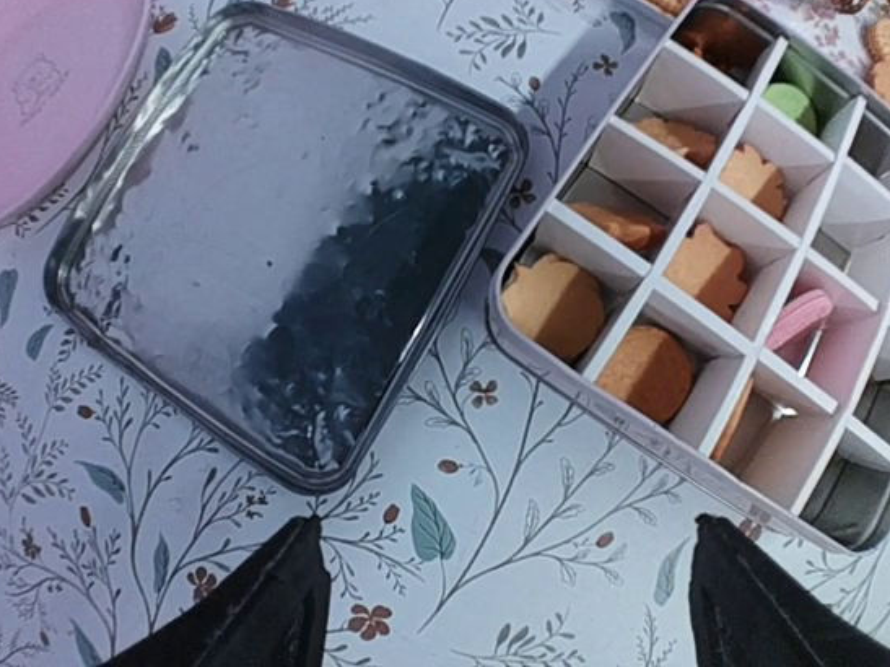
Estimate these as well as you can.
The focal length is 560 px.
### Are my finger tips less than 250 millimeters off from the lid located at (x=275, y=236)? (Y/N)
Y.

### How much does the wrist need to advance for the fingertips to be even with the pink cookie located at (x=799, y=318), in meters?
Roughly 0.101 meters.

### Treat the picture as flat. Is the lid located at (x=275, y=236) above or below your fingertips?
Above.

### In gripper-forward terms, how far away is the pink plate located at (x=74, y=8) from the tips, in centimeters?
Roughly 22.9 centimeters.

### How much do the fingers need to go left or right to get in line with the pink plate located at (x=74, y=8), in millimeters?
Left: 272 millimeters.

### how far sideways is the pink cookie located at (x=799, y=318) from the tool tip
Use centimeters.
Right: 10.9 centimeters.

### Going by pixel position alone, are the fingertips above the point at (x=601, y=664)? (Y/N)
Y.

